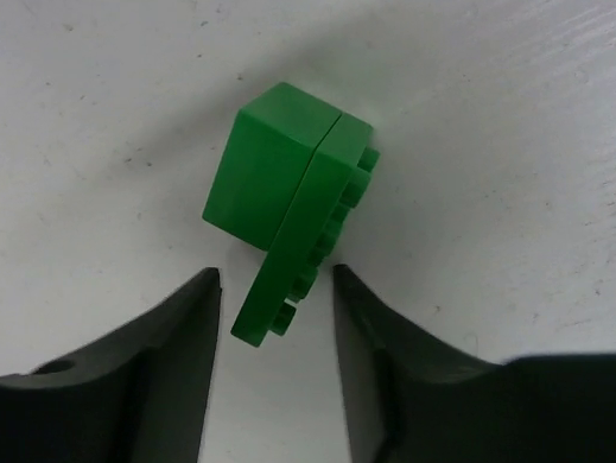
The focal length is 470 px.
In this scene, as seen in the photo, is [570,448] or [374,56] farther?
[374,56]

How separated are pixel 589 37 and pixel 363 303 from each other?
3.13 inches

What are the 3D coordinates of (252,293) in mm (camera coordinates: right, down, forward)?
(-15, 16, 124)

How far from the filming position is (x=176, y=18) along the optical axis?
12.7 cm

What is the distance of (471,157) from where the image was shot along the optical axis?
126mm

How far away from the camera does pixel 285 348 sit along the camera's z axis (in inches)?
6.94

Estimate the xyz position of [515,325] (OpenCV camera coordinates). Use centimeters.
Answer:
(6.4, 2.9, 14.7)

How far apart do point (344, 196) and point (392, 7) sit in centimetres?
4.8

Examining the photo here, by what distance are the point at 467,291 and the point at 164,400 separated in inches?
3.89

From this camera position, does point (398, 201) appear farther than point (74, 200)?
No

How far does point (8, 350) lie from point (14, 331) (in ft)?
0.054

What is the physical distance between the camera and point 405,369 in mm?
69

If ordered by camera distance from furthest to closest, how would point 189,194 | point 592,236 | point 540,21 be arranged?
point 189,194 > point 592,236 > point 540,21

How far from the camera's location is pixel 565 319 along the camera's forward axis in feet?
0.466

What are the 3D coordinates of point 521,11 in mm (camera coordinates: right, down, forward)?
(49, -51, 107)

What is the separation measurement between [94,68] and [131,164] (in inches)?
1.26

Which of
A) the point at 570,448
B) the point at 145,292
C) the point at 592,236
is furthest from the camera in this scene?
the point at 145,292

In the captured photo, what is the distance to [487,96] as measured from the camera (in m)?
0.118

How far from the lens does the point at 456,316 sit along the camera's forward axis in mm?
151

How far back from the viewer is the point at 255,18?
4.82 inches

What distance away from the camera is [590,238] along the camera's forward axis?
0.129 m

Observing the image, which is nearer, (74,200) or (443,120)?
(443,120)
